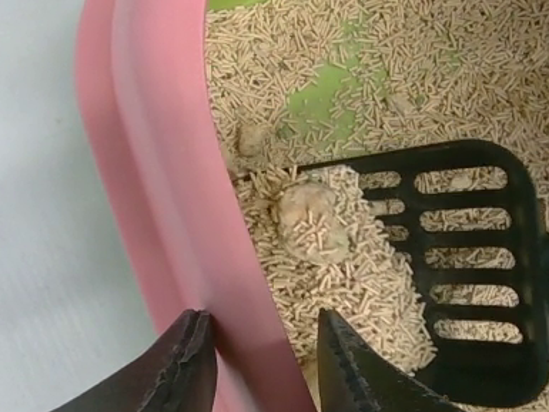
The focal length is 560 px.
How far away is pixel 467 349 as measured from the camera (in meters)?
0.218

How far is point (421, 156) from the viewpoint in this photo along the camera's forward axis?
0.715ft

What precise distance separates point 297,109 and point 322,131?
16 mm

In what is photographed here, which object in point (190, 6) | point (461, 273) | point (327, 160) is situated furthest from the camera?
point (327, 160)

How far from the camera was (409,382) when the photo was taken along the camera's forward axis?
0.092 meters

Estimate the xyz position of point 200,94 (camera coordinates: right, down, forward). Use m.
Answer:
(-0.016, -0.024, 0.124)

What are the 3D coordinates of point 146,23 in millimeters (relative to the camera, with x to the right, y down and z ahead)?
(-27, -38, 121)

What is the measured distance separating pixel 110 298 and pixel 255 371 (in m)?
0.150

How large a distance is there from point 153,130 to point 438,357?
16.2cm

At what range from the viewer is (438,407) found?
8.1cm

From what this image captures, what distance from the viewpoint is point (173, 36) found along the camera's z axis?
0.397 feet

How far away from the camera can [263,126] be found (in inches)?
9.85

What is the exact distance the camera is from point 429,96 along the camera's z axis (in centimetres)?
26.8

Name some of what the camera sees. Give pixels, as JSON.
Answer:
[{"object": "small black slotted scoop", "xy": [474, 261]}]

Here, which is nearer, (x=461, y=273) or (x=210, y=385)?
(x=210, y=385)

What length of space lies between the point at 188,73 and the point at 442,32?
0.608 ft

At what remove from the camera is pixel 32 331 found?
256 mm

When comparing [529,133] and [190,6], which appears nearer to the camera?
[190,6]
